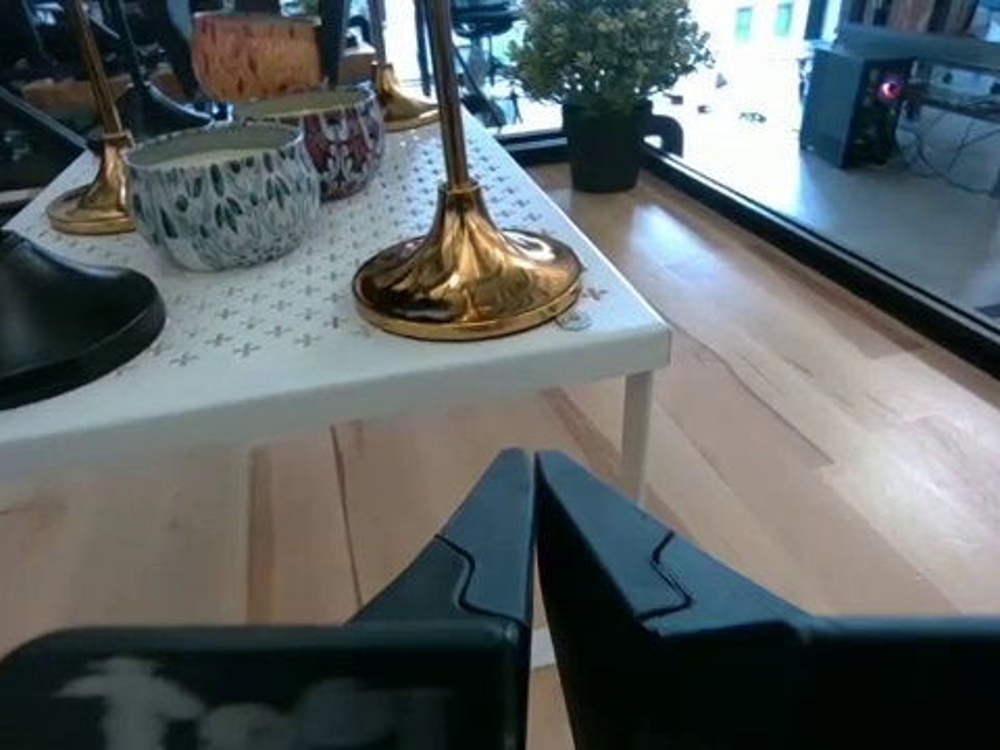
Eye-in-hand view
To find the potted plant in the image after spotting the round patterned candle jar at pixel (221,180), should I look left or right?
right
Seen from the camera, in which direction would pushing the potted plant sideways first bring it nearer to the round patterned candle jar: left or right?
left
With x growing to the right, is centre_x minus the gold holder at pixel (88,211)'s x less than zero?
no
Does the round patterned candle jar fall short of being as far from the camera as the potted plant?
yes
